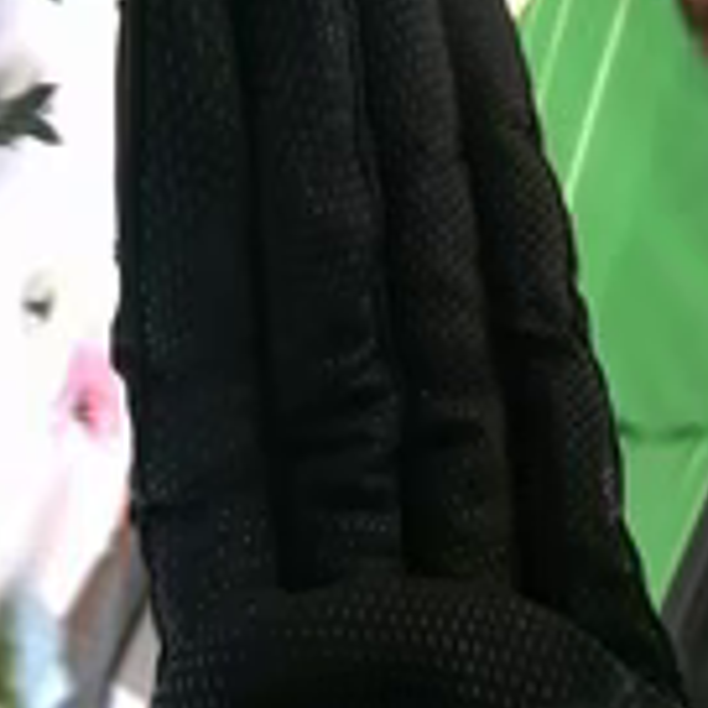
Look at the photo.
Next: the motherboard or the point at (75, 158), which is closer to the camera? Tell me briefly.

This photo doesn't show any motherboard.

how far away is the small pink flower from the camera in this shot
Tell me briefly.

I'd say 0.360 meters.

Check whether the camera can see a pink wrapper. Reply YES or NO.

NO

